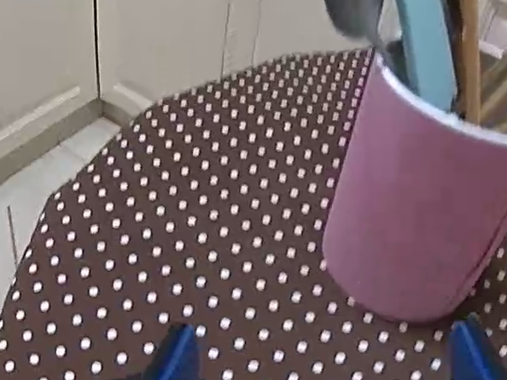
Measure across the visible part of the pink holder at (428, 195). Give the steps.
Physical size ≈ 7.2 cm
Edges: (341, 172), (506, 230)
Size in the image = √((506 - 341)² + (230 - 172)²) = 175 px
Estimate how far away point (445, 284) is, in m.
0.222
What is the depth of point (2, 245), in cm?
101.0
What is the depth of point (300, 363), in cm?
21.4
